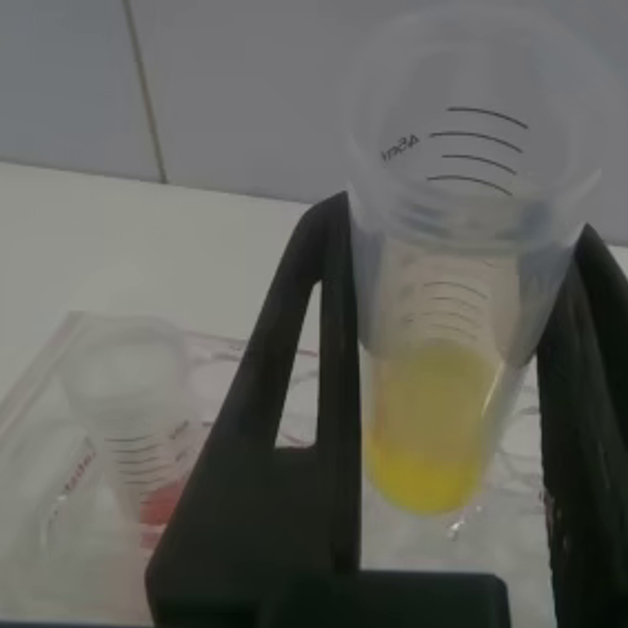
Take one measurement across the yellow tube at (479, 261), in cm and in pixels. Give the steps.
Actual size ≈ 3.1 cm
Opposite edges: (353, 261), (569, 261)
Apparent size = 569 - 353 = 216 px
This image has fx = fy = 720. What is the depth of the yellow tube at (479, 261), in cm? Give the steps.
Depth = focal length * actual size / apparent size = 720 * 3.1 / 216 = 10.3 cm
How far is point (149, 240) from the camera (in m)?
0.411
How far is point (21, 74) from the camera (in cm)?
42.8
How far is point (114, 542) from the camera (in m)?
0.266
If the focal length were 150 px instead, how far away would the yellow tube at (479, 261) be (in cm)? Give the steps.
Depth = focal length * actual size / apparent size = 150 * 3.1 / 216 = 2.2 cm
